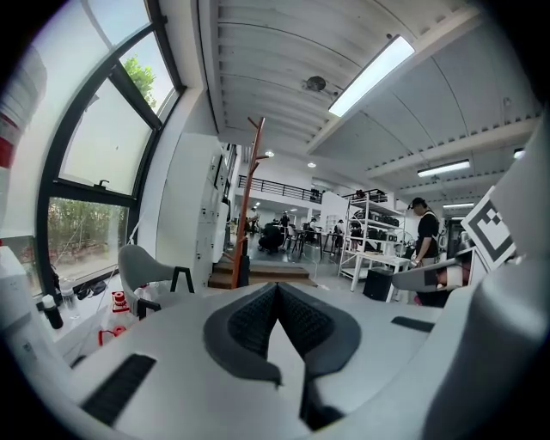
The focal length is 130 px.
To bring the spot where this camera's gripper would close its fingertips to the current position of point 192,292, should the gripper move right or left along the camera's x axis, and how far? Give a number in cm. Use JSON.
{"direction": "left", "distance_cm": 65.6}

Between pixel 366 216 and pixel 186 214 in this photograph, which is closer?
pixel 186 214

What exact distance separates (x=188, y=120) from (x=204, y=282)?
77.25 inches

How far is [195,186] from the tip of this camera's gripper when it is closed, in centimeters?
130.1

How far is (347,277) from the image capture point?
9.437ft

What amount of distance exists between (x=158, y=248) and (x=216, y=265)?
1.188 m

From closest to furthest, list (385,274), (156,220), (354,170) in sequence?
(156,220), (385,274), (354,170)

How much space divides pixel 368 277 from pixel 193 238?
269.9 cm

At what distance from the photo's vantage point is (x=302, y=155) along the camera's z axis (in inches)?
102.92

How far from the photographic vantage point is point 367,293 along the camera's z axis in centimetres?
186.3

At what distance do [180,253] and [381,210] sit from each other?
403.1 centimetres

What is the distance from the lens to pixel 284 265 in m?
2.682

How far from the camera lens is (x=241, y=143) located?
243.5cm

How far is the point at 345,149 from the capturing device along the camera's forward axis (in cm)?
246.1

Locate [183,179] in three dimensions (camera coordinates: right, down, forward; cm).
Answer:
(-87.8, -39.8, 106.9)

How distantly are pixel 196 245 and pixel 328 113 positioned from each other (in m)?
2.542

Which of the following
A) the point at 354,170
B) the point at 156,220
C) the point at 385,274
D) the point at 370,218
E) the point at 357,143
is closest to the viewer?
the point at 156,220

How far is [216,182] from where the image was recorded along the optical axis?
144.2cm

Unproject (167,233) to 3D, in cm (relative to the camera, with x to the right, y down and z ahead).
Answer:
(-102.5, 12.3, 102.7)

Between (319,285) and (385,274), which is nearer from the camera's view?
(385,274)

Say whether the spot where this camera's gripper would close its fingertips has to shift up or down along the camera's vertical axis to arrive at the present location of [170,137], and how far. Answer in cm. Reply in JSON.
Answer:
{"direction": "up", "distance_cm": 94.4}

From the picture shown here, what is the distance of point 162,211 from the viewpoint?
3.347 ft

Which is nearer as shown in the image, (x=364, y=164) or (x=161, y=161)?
(x=161, y=161)

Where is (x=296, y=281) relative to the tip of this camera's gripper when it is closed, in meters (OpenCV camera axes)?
(0.399, 1.076, 2.140)

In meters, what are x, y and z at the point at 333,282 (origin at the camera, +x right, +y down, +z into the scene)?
(1.270, 1.336, 2.504)

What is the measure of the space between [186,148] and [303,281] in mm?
2645

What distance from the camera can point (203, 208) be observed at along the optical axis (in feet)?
3.895
